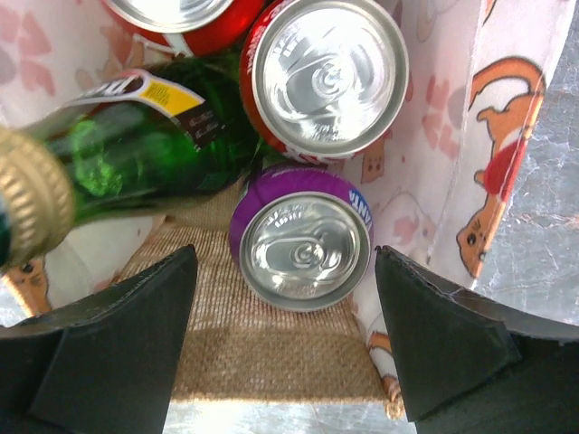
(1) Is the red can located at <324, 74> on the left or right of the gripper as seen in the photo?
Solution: right
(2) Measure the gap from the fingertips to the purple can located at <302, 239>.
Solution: 1 centimeter
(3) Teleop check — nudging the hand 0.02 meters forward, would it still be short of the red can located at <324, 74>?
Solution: yes
